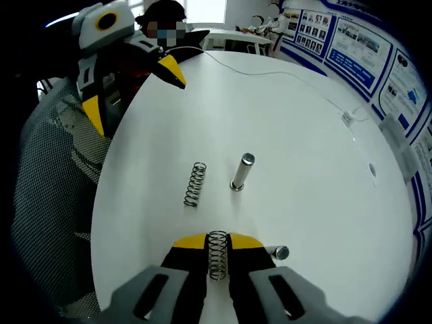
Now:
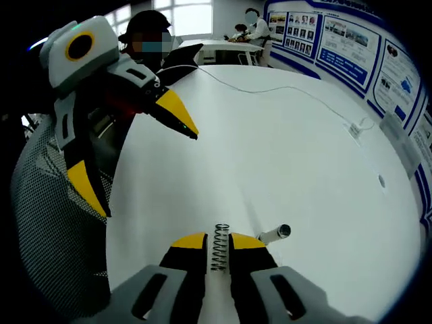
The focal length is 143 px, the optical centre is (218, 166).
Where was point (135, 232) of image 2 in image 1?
[126, 170]
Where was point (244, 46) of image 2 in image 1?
[253, 38]
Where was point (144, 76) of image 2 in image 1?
[152, 45]
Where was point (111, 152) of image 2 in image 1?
[117, 112]
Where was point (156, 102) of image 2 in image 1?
[158, 61]
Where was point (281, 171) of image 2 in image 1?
[263, 132]
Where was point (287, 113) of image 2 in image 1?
[278, 92]
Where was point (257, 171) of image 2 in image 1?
[240, 129]
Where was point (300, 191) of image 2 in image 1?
[279, 151]
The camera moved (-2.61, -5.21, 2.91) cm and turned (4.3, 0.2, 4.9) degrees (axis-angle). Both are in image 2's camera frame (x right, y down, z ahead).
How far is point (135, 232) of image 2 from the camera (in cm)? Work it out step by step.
Same point in image 1: (126, 170)
Lens distortion: too large to triangulate
Depth ≈ 14.1 cm
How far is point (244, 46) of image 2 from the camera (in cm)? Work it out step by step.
Same point in image 1: (253, 38)
Lens distortion: too large to triangulate
Depth ≈ 140.8 cm
